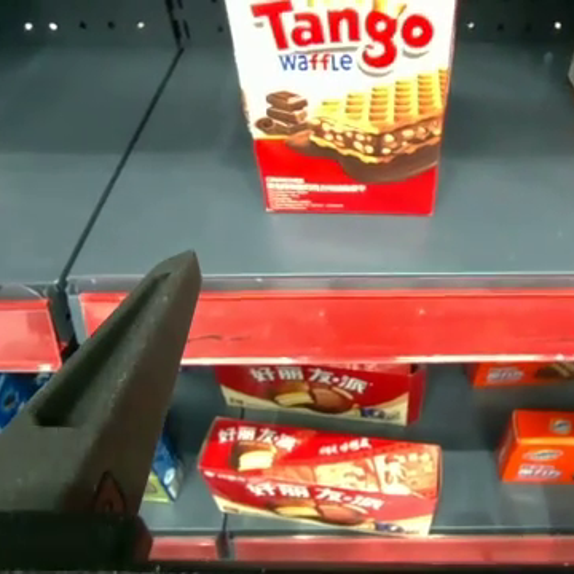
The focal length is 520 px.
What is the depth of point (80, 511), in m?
0.068
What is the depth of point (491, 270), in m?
0.299
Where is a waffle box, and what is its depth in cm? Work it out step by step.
Location: (345, 104)
Edges: (244, 107), (445, 107)
Span in pixels = 445 - 244 = 201 px
Physical span ≈ 10.9 cm
Depth = focal length * physical span / span in pixels = 520 * 10.9 / 201 = 28.2 cm
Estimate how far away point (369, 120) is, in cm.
28.9
